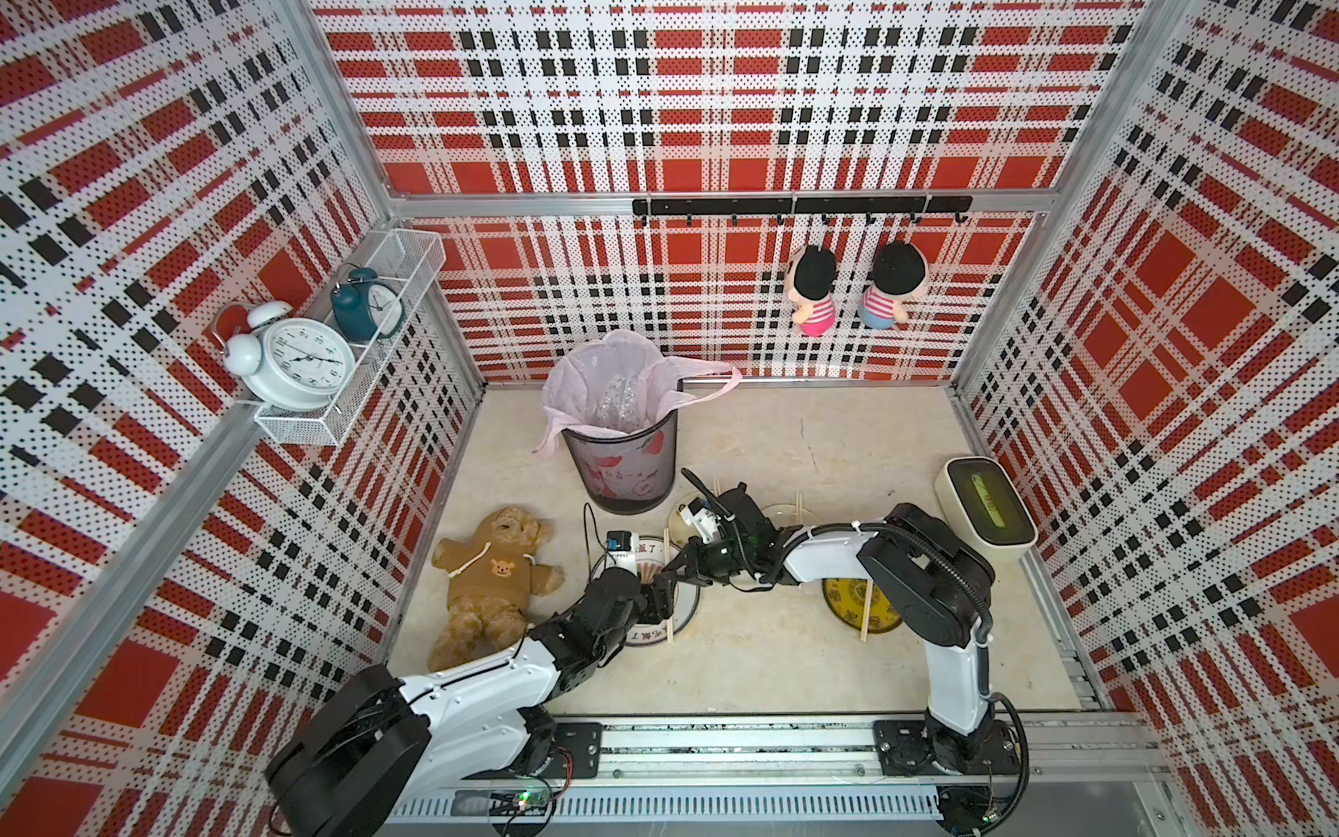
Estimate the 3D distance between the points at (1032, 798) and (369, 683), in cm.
84.3
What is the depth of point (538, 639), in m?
0.620
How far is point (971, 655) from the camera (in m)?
0.558
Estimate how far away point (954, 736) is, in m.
0.643
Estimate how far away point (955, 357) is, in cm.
122.3
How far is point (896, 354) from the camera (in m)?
1.233
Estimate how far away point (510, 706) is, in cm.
56.0
